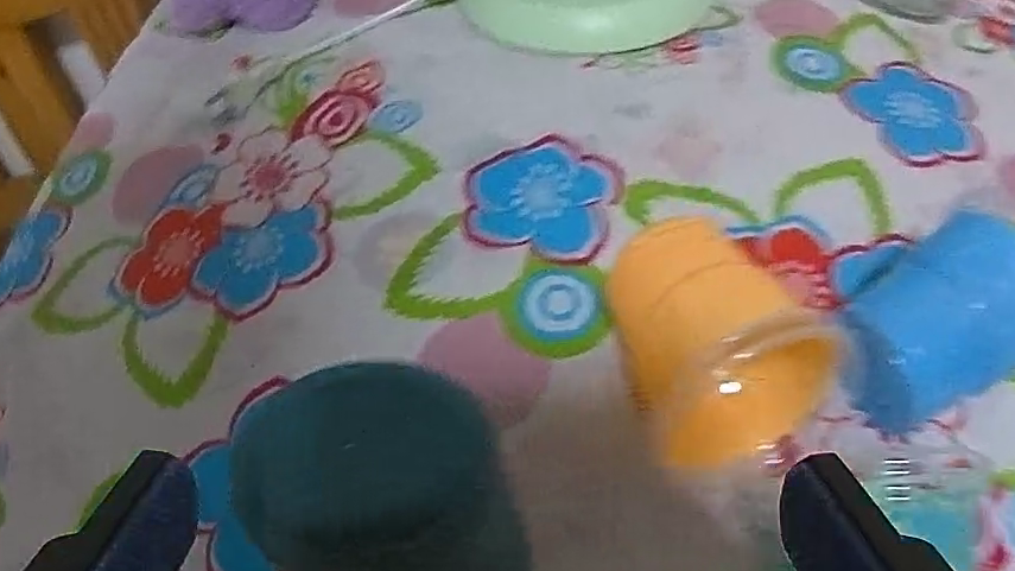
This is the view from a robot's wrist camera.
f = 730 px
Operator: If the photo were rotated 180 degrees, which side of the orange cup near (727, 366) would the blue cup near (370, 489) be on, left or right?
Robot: Right
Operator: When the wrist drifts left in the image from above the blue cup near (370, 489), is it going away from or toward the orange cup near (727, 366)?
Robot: Away from
